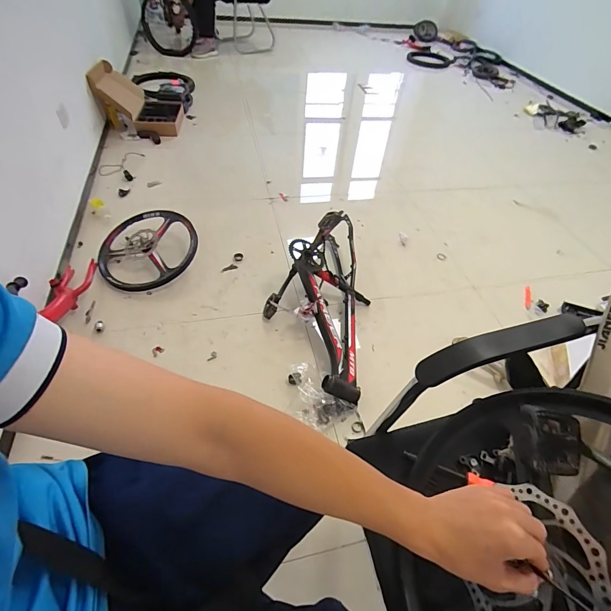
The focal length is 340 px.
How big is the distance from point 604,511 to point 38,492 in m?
0.665

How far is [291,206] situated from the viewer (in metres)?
2.042

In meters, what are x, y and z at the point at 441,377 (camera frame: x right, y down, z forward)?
(0.209, 0.112, 0.531)

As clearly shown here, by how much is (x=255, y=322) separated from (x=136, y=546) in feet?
3.144

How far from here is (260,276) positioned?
4.976 feet

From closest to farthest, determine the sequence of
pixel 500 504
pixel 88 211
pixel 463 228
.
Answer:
pixel 500 504, pixel 88 211, pixel 463 228

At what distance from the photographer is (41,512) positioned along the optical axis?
0.364m

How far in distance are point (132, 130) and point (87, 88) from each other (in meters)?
0.289

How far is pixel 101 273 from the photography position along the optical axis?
1375mm

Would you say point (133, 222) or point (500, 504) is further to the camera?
point (133, 222)

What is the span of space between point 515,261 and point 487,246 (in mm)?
151

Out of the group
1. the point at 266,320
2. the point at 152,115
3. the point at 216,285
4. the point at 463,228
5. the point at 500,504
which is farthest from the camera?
the point at 152,115

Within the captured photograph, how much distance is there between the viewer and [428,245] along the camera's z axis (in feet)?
5.754

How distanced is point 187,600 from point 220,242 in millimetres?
1402

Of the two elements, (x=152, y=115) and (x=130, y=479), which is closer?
(x=130, y=479)

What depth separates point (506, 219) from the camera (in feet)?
6.399

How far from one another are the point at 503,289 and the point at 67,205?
2.034 meters

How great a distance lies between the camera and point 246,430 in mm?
281

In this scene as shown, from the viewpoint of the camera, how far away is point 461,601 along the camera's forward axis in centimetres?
44.7

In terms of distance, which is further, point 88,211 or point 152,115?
point 152,115

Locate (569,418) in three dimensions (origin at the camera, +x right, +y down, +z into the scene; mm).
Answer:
(335, 143, 436)

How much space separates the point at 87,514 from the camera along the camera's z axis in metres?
0.406

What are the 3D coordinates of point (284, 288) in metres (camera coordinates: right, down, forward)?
(-0.081, -0.064, 1.298)
